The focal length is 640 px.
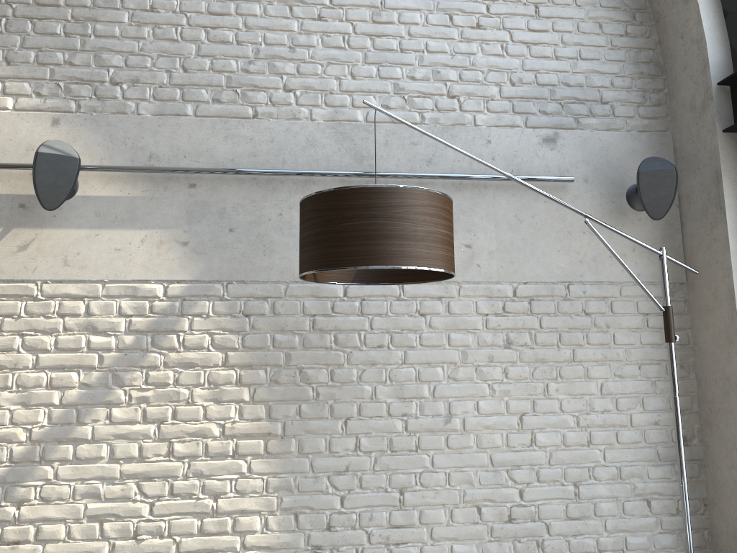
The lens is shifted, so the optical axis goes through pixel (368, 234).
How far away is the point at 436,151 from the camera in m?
3.15

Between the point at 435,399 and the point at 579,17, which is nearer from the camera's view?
the point at 435,399

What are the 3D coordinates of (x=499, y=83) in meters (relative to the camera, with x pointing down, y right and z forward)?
(-0.78, 0.67, 3.26)

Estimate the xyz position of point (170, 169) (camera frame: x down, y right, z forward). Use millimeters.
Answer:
(-301, -907, 2924)

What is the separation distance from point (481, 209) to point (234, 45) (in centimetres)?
146

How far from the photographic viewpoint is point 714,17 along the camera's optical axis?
10.1 feet

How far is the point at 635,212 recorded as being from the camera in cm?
322

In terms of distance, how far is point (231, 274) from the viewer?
293 cm

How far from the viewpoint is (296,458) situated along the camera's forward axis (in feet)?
9.28

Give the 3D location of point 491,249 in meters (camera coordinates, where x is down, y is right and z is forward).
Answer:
(0.07, 0.60, 3.10)

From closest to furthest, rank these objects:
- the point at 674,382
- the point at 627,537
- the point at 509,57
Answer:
the point at 674,382, the point at 627,537, the point at 509,57

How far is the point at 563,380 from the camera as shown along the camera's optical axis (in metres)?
3.03

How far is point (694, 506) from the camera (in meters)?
3.00

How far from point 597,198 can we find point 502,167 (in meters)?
0.51

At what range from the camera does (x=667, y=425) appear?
3.06m

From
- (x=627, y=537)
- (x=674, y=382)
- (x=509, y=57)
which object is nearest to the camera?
(x=674, y=382)

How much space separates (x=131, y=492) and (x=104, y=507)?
4.8 inches

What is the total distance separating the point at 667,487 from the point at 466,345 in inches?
45.5

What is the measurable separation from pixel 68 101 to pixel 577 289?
2.58 meters

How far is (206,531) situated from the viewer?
272cm

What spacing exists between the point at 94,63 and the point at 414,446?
2.34 metres

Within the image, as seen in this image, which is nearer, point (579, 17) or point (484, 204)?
point (484, 204)

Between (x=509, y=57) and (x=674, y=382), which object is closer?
(x=674, y=382)
